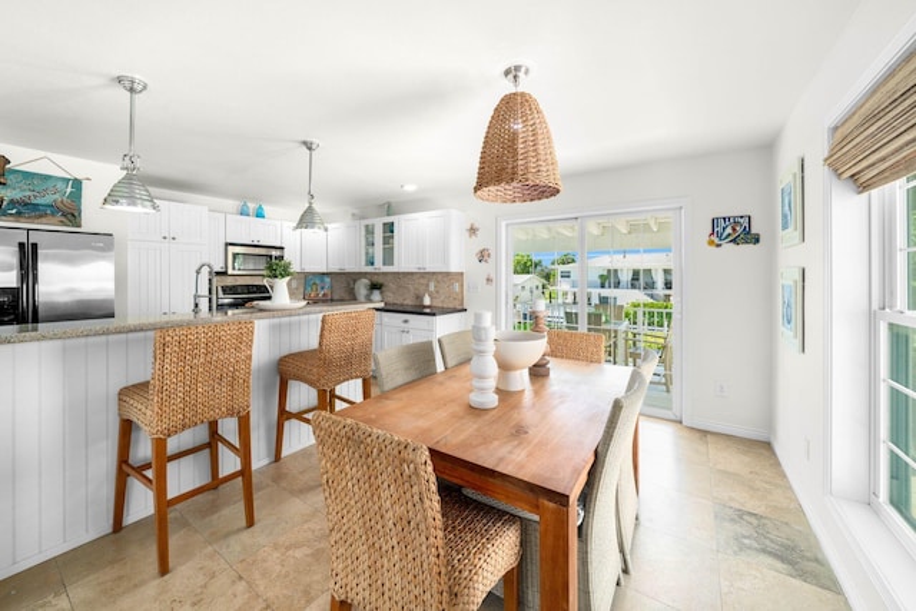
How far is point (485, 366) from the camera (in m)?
1.503
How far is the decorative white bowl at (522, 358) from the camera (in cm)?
166.5
